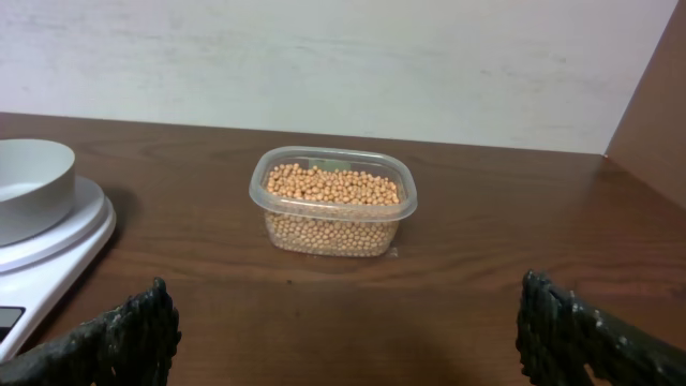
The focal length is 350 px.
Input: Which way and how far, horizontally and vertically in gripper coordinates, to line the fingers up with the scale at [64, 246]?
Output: 23.5 centimetres left; 9.3 centimetres down
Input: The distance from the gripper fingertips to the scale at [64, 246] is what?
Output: Roughly 30.6 centimetres
